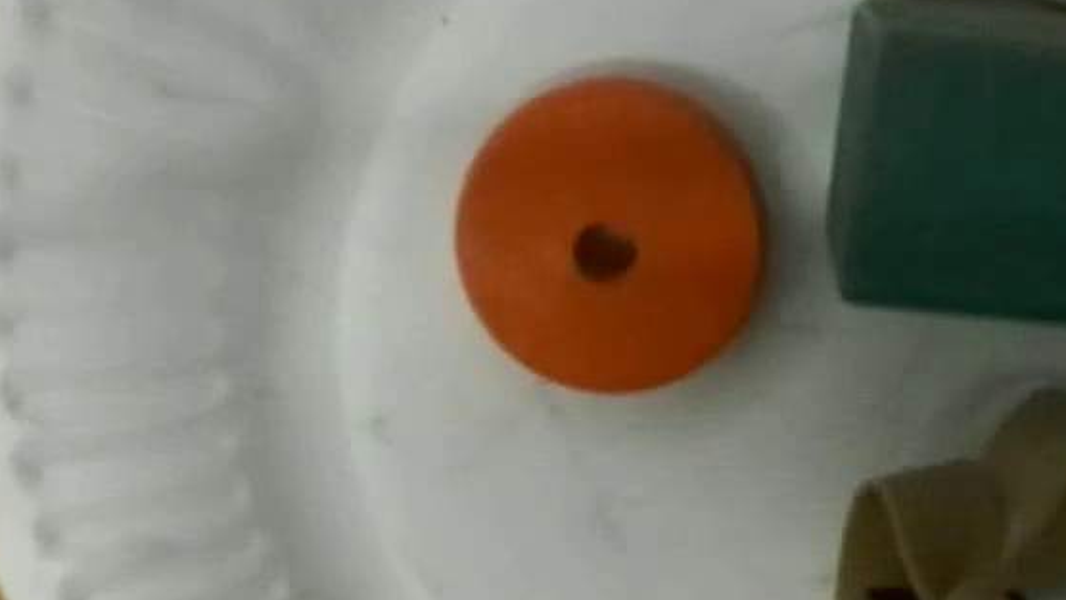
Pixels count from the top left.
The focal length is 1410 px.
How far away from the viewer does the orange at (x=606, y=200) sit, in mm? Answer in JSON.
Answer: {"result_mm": 172}
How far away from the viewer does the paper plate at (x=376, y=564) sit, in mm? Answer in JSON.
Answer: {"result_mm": 194}
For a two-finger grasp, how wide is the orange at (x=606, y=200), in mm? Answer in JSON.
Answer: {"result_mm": 38}
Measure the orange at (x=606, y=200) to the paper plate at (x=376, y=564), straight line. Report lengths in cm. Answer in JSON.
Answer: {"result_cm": 6.1}
